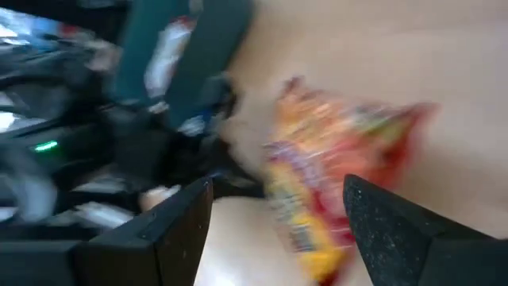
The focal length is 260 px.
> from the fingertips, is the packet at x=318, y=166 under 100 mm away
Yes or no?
yes
